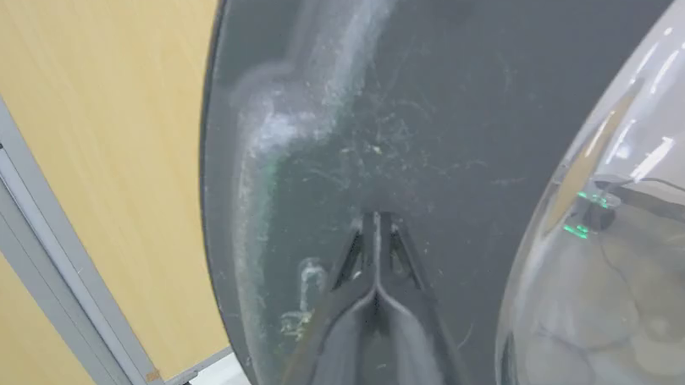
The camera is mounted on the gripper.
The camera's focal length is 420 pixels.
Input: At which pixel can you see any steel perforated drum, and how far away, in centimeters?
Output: can't see any steel perforated drum
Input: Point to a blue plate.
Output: not in this picture
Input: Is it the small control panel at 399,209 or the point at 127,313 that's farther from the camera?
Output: small control panel not found
Input: What's the z-distance of the yellow wood-grain panel at 101,76 from the camera? Round it.
Output: ~55 centimeters
